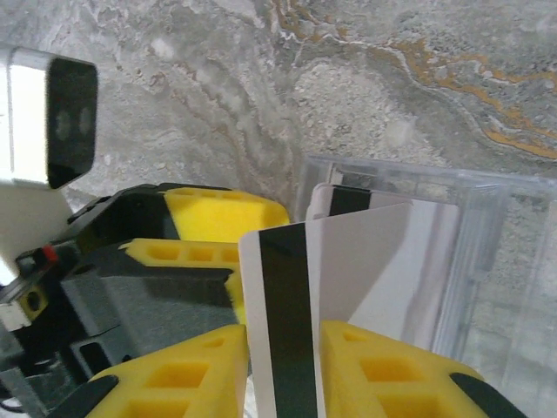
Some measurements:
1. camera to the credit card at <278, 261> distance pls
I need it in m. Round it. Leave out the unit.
0.08
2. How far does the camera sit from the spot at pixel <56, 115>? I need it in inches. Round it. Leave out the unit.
4
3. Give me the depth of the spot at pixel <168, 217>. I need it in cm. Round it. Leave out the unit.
17
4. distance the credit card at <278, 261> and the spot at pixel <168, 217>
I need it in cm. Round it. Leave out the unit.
10
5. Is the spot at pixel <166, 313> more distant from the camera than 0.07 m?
Yep.
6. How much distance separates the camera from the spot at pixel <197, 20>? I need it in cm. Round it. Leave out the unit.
24
